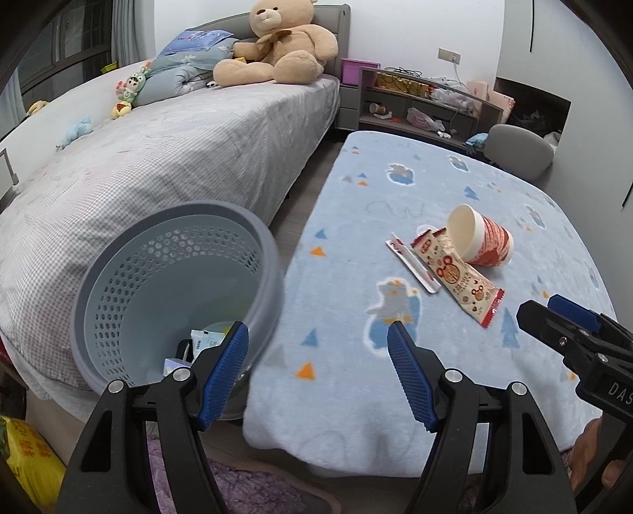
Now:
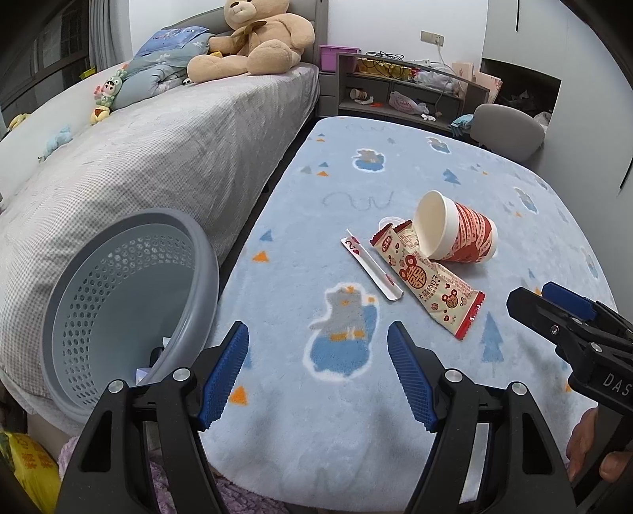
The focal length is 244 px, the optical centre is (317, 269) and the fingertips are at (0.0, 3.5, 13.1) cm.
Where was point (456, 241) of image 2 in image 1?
[482, 246]
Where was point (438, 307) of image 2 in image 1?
[468, 300]
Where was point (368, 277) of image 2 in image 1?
[411, 273]
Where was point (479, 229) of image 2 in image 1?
[499, 237]
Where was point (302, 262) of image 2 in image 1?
[354, 258]
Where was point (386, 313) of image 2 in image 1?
[427, 303]
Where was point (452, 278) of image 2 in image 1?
[479, 277]
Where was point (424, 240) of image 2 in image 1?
[456, 245]
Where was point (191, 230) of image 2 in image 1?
[253, 222]
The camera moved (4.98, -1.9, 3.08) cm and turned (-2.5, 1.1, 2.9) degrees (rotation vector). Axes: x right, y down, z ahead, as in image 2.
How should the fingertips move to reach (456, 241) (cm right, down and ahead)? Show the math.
Same point in image 1: (482, 246)
Lens distortion: too large to triangulate
Depth by eye ≈ 19.5 cm
Right of the camera ≈ 12.6 cm
Down from the camera ≈ -2.6 cm
Offset = (right, down, depth) - fingertips = (12.6, -2.6, 19.5) - (0.0, 3.5, 13.1) = (12.6, -6.1, 6.4) cm
Would closing now pinch that exact spot? no
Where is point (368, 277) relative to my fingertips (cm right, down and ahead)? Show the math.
Same point in image 1: (411, 273)
Lens distortion: too large to triangulate
Depth by eye ≈ 22.6 cm
Right of the camera = (x - centre x) · depth / focal length = (368 - 317) · 22.6 / 244 = 4.7 cm
Down from the camera = (y - centre y) · depth / focal length = (277 - 269) · 22.6 / 244 = 0.7 cm
Offset = (right, down, depth) - fingertips = (4.7, 0.7, 22.6) - (0.0, 3.5, 13.1) = (4.7, -2.8, 9.5) cm
Would closing now pinch that exact spot? no
